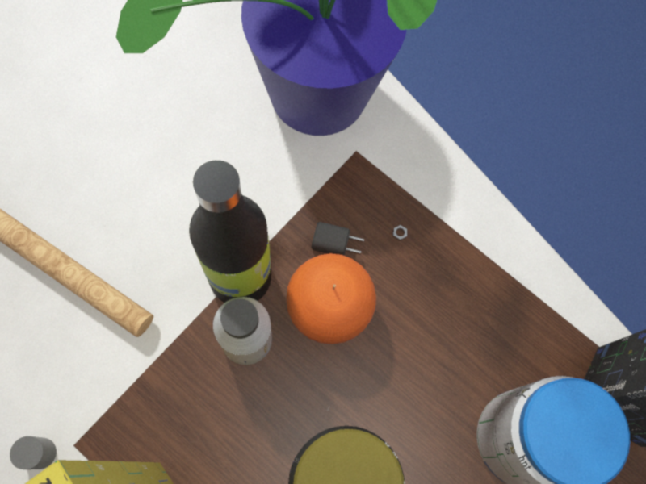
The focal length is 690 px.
Along the viewing direction, how far away is the bottle at [229, 234]?
A) 24 centimetres B) 49 centimetres C) 199 centimetres D) 99 centimetres
B

How far apart are the bottle at [229, 234] and the jar at [554, 434] in real space, point to point?
A) 47 centimetres B) 28 centimetres
B

closest to cam between pixel [37, 479] and the jar at [554, 434]?
A) the jar at [554, 434] B) pixel [37, 479]
B

What distance separates pixel [597, 453] from the camera?
A) 12 centimetres B) 6 centimetres C) 50 centimetres D) 25 centimetres
C

Distance, the cylinder at [32, 452] to pixel [23, 442] (cm)? No need to be exact.
1 centimetre.

